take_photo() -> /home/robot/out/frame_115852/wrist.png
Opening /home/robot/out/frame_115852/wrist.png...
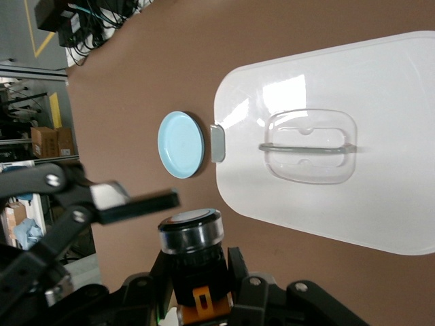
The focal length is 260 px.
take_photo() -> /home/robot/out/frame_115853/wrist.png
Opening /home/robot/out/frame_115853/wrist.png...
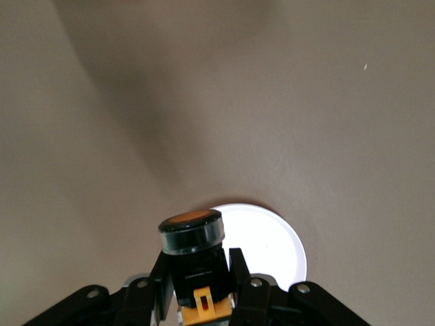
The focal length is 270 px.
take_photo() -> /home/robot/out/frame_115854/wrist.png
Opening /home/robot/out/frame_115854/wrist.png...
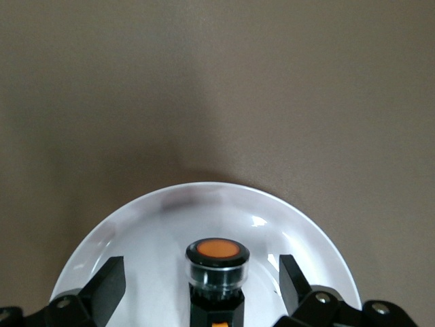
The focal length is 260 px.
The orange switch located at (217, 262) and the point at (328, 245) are 74 mm apart.
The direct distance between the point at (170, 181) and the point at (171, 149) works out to 21 mm.
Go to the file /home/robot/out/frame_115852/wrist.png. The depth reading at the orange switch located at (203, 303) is 124 mm.
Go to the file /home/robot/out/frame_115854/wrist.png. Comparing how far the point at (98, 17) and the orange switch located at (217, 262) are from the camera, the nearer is the orange switch located at (217, 262).
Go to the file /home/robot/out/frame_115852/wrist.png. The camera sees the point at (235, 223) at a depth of 642 mm.
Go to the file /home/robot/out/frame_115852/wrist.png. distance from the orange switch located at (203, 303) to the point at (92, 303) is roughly 49 mm
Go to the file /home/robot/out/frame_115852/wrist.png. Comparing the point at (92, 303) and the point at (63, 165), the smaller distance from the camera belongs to the point at (92, 303).
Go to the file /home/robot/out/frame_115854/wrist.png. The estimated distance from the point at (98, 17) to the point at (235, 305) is 190 mm.
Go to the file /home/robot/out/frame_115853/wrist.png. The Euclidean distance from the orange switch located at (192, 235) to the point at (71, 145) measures 295 mm.
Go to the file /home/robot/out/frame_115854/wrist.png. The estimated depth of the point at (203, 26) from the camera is 172 mm.
